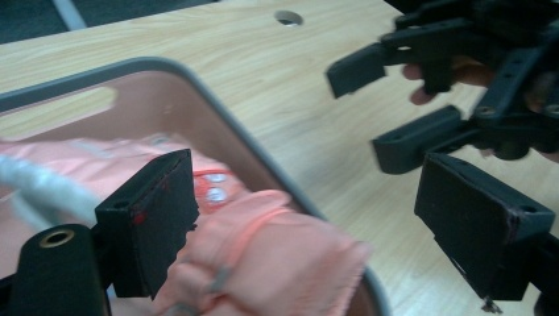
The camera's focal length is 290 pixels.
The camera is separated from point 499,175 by 362 millimeters.
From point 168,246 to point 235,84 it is 310 millimeters.
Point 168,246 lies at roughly 81 millimeters from the camera.
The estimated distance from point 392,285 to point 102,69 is 301 millimeters.
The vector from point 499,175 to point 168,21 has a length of 499 millimeters.
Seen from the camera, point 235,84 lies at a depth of 366 millimeters.
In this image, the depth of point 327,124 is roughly 356 millimeters.
